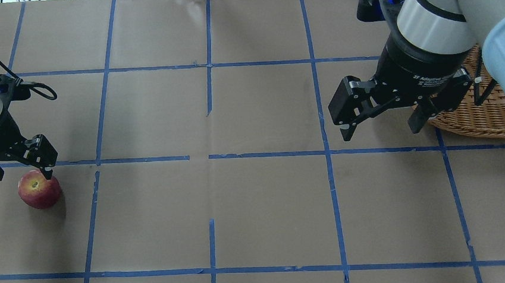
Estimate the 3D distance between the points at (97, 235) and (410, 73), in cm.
63.2
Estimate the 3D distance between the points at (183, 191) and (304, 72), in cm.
39.6
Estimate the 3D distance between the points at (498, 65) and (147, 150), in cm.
70.4
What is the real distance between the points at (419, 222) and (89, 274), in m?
0.64
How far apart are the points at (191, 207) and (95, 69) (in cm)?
42.5
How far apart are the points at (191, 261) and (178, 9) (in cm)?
63.9
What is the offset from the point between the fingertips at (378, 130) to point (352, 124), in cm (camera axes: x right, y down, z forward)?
-4.8, -0.4, -3.7
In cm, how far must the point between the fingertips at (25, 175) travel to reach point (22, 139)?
10.8
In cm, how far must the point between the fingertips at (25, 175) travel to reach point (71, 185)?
12.7
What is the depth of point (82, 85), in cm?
98.4
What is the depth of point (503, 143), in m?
0.86
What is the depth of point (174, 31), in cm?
103.5
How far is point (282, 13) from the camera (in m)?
1.04
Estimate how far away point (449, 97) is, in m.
0.49
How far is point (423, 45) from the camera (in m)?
0.38
